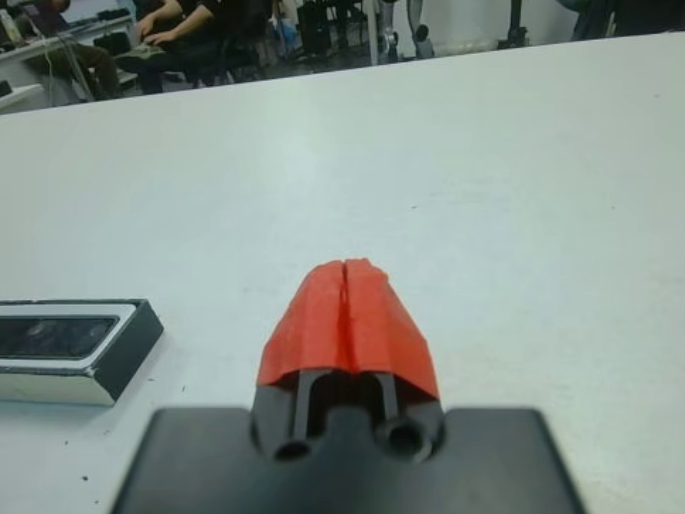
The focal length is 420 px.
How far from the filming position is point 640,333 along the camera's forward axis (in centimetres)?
16.7

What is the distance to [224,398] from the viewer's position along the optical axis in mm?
170

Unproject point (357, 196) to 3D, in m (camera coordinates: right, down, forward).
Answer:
(0.011, -0.044, 0.316)

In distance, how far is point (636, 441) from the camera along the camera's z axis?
129mm

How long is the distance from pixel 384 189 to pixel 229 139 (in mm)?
244

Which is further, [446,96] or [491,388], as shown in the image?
[446,96]

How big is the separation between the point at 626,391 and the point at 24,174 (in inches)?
23.88

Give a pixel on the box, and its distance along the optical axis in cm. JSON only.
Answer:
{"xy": [19, 384], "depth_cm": 17.9}

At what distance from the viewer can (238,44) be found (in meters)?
2.599

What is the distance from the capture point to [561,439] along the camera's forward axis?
5.24 inches

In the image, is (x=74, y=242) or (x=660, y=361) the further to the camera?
(x=74, y=242)

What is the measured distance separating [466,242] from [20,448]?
0.233m

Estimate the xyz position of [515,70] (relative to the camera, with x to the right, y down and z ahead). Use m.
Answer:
(0.211, -0.225, 0.544)

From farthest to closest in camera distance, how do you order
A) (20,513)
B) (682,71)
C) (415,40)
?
(415,40)
(682,71)
(20,513)

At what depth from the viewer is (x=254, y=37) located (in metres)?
2.618

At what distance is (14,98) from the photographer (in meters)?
1.053

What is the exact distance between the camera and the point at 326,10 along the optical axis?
3248mm

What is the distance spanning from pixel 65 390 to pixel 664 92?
513 mm
